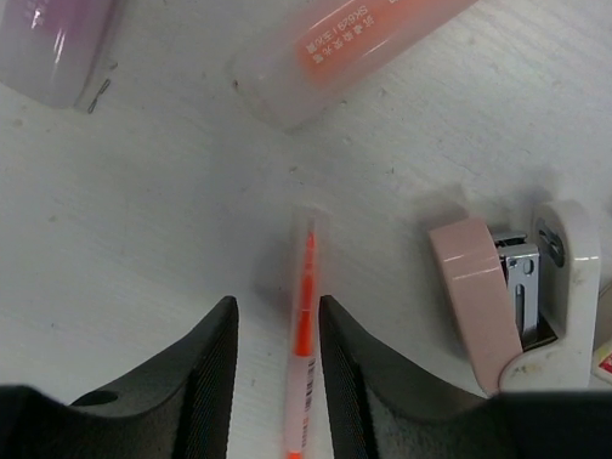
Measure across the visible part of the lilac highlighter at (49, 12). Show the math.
True span ≈ 2.6 cm
Endpoints: (6, 1), (106, 27)
Span in pixels = √((106 − 6)² + (27 − 1)²) = 103 px
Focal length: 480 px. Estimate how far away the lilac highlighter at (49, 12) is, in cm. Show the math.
Distance = focal length × true span ÷ span in pixels = 480 × 2.6 ÷ 103 = 12.1 cm
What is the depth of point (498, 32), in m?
0.126
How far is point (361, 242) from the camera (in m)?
0.155
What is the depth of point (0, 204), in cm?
15.6
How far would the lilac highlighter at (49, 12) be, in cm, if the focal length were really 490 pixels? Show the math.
Distance = focal length × true span ÷ span in pixels = 490 × 2.6 ÷ 103 = 12.4 cm
